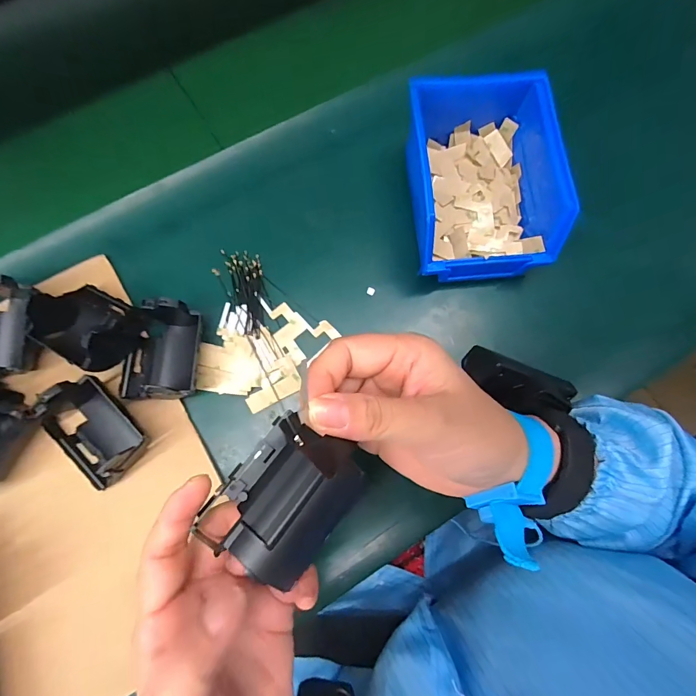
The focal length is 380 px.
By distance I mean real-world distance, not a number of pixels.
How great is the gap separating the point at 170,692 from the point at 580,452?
204 mm

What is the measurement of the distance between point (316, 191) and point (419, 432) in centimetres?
26.0

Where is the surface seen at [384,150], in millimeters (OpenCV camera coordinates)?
(33, -183, 351)

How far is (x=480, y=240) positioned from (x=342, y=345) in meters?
0.20

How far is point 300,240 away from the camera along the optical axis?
33.2 centimetres

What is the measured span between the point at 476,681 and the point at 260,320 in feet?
0.86

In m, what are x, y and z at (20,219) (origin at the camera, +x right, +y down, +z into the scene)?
(-0.381, -0.149, 0.441)

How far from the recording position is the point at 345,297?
0.32 metres

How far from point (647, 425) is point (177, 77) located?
1.607ft

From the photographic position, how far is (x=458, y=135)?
0.33 meters

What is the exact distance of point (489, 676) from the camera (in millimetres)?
189

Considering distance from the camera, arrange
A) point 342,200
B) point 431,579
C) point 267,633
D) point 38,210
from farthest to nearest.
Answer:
1. point 38,210
2. point 342,200
3. point 431,579
4. point 267,633

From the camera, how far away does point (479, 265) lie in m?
0.30

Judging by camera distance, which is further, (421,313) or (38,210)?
(38,210)

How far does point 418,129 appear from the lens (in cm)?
27.4

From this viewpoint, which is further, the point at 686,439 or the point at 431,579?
the point at 431,579

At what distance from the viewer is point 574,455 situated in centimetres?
19.2

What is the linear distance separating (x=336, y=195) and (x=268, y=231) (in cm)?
7.0

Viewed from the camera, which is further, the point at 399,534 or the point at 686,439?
the point at 399,534

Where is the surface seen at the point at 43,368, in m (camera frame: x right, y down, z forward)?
(-0.238, 0.016, 0.296)

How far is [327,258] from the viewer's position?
1.086 feet

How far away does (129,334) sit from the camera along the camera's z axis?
295mm

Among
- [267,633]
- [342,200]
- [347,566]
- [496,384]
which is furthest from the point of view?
[342,200]
